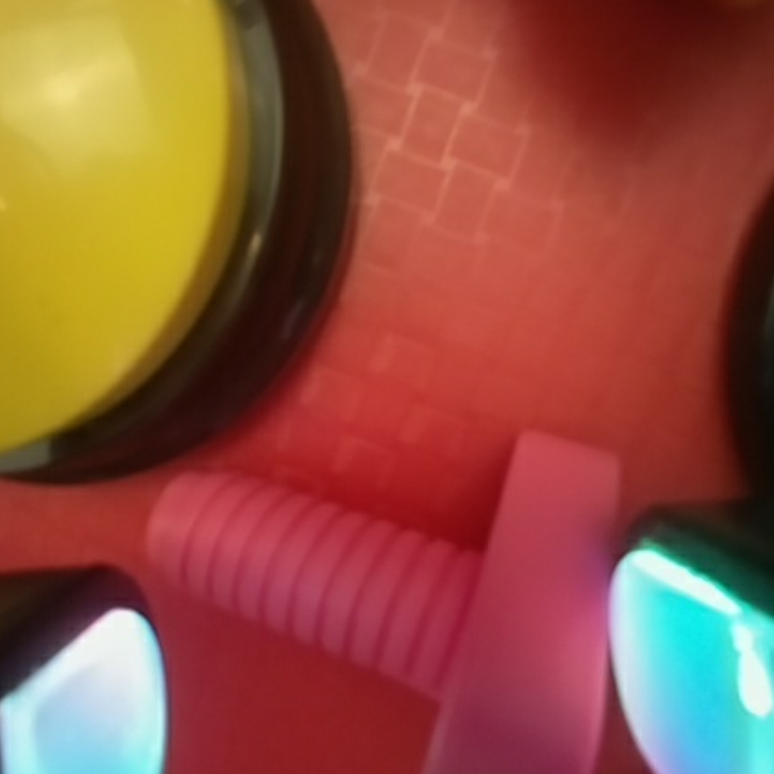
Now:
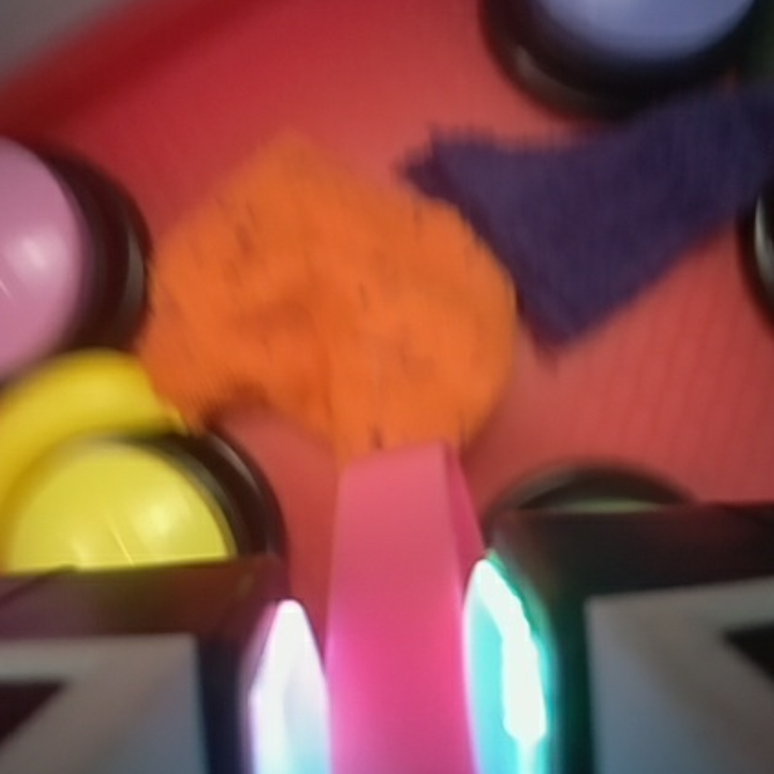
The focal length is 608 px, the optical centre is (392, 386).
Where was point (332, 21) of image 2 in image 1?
out of view
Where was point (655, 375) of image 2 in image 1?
out of view
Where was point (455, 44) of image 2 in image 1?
out of view
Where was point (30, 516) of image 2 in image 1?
out of view
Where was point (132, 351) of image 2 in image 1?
out of view
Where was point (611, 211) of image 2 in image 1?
out of view
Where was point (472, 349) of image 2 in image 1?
out of view
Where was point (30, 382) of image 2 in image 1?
out of view
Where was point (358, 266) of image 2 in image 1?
out of view
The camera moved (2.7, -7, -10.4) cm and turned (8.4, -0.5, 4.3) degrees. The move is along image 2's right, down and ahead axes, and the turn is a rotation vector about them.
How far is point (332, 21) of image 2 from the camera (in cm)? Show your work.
Match in image 1: out of view, so can't triangulate
Estimated depth ≈ 20.3 cm
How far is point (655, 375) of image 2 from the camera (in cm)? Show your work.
Match in image 1: out of view, so can't triangulate
Estimated depth ≈ 19.0 cm
